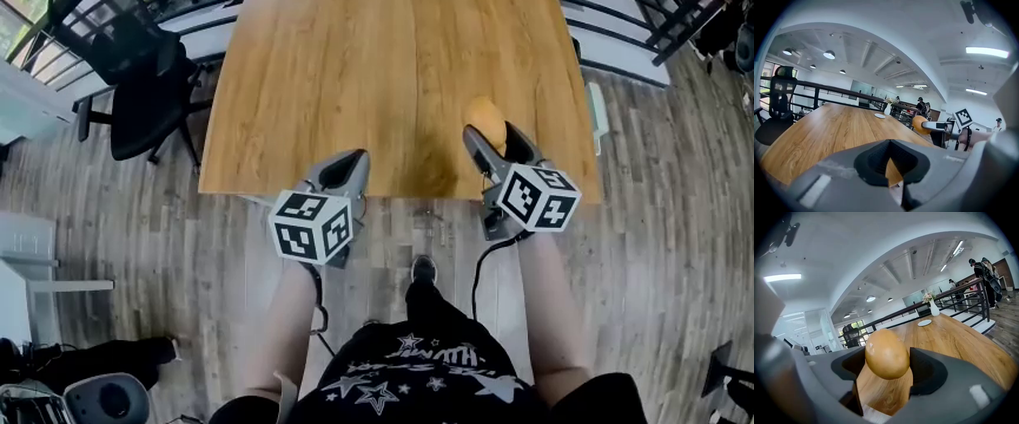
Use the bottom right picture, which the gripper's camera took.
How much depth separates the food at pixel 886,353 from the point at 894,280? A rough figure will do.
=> Roughly 4.8 meters.
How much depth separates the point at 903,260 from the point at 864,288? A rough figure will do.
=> Roughly 1.3 meters.
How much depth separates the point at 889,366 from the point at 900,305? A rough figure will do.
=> Roughly 6.1 meters.
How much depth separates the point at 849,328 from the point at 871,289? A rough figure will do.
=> Roughly 3.4 meters.
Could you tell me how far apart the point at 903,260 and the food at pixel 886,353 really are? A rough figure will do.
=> Roughly 4.5 meters.
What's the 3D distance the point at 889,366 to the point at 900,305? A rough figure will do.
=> Roughly 6.3 meters.
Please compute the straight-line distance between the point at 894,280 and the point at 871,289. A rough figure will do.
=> Roughly 2.1 meters.
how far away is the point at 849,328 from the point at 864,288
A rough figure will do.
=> Roughly 3.8 meters.
